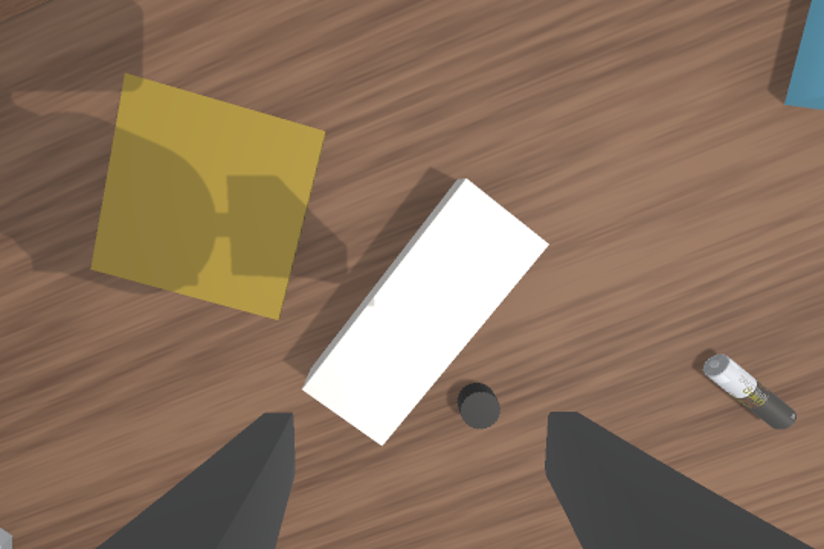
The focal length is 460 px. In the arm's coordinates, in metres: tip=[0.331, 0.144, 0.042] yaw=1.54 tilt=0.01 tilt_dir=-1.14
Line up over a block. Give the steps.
Block: pixel (423, 311)
Where the gripper would land: (405, 328)
Error right in the picture: about 0.009 m
Error up in the picture: about 0.008 m
Picture right, in the arm's axes = (cos(yaw), sin(yaw)) = (cos(1.54), sin(1.54)) = (0.031, 1.000)
Picture up, in the arm's axes = (-sin(yaw), cos(yaw)) = (-1.000, 0.031)
Move = error right * picture right + error up * picture up = 0.009 * (0.031, 1.000) + 0.008 * (-1.000, 0.031) = (-0.008, 0.009) m
Target = tip + move = (0.331, 0.144) + (-0.008, 0.009) = (0.323, 0.153) m
Length of the move = sqrt((-0.008)^2 + 0.009^2) = 0.012 m
Lined up to begin with (within 0.02 m)? 0.012 < 0.02, so yes
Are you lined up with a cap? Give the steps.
Cap: pixel (478, 406)
Where the gripper would land: (405, 328)
Error right in the picture: about 0.039 m
Error up in the picture: about -0.048 m
Picture right, in the arm's axes = (cos(yaw), sin(yaw)) = (cos(1.54), sin(1.54)) = (0.031, 1.000)
Picture up, in the arm's axes = (-sin(yaw), cos(yaw)) = (-1.000, 0.031)
Move = error right * picture right + error up * picture up = 0.039 * (0.031, 1.000) + (-0.048) * (-1.000, 0.031) = (0.049, 0.038) m
Target = tip + move = (0.331, 0.144) + (0.049, 0.038) = (0.380, 0.182) m
Length of the move = sqrt(0.049^2 + 0.038^2) = 0.062 m
Lined up (within 0.02 m)? 0.062 >= 0.02, so no
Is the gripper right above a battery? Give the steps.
Battery: pixel (749, 392)
Where the gripper would land: (405, 328)
Error right in the picture: about 0.180 m
Error up in the picture: about -0.038 m
Picture right, in the arm's axes = (cos(yaw), sin(yaw)) = (cos(1.54), sin(1.54)) = (0.031, 1.000)
Picture up, in the arm's axes = (-sin(yaw), cos(yaw)) = (-1.000, 0.031)
Move = error right * picture right + error up * picture up = 0.180 * (0.031, 1.000) + (-0.038) * (-1.000, 0.031) = (0.044, 0.179) m
Target = tip + move = (0.331, 0.144) + (0.044, 0.179) = (0.375, 0.323) m
Length of the move = sqrt(0.044^2 + 0.179^2) = 0.184 m
Lined up (within 0.02 m)? 0.184 >= 0.02, so no
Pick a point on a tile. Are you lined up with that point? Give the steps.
Tile: pixel (205, 197)
Where the gripper would land: (405, 328)
Error right in the picture: about -0.101 m
Error up in the picture: about 0.061 m
Picture right, in the arm's axes = (cos(yaw), sin(yaw)) = (cos(1.54), sin(1.54)) = (0.031, 1.000)
Picture up, in the arm's axes = (-sin(yaw), cos(yaw)) = (-1.000, 0.031)
Move = error right * picture right + error up * picture up = -0.101 * (0.031, 1.000) + 0.061 * (-1.000, 0.031) = (-0.064, -0.099) m
Target = tip + move = (0.331, 0.144) + (-0.064, -0.099) = (0.267, 0.045) m
Length of the move = sqrt((-0.064)^2 + (-0.099)^2) = 0.118 m
Lined up (within 0.02 m)? 0.118 >= 0.02, so no
